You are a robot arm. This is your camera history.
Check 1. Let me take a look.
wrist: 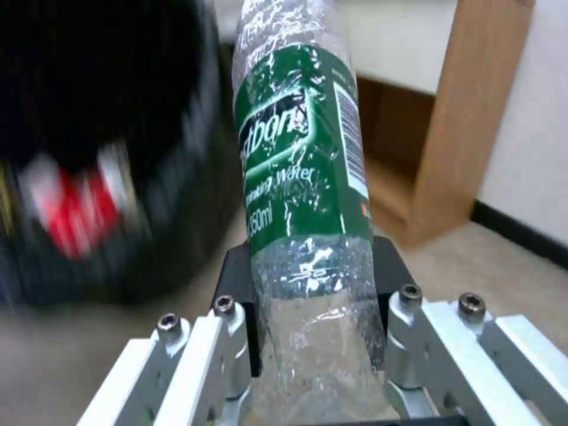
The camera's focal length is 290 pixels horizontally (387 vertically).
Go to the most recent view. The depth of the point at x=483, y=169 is 81.5 cm.
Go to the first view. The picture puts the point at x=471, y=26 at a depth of 58.7 cm.
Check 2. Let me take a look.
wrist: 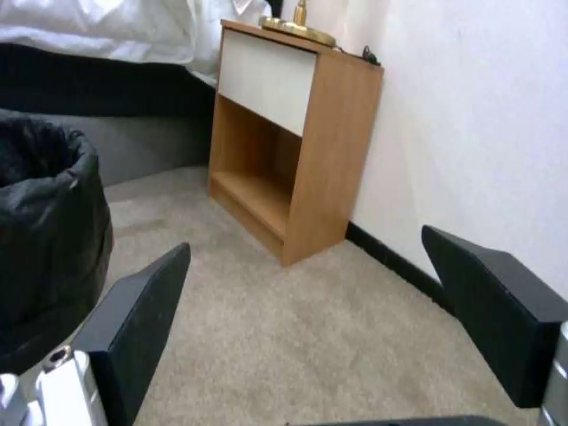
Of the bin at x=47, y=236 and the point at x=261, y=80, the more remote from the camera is the point at x=261, y=80.
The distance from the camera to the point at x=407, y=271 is 89.2 cm.
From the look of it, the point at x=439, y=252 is 11.4 cm from the camera.
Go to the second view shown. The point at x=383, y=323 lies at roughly 72.4 cm from the camera.
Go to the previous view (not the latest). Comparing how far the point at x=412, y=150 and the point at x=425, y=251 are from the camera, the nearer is the point at x=425, y=251.
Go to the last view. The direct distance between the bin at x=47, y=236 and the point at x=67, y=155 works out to 14.7 cm.
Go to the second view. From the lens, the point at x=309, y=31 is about 77.2 cm away.
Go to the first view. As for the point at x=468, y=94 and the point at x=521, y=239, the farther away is the point at x=521, y=239.
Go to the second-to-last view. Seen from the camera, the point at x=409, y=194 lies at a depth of 76.6 cm.
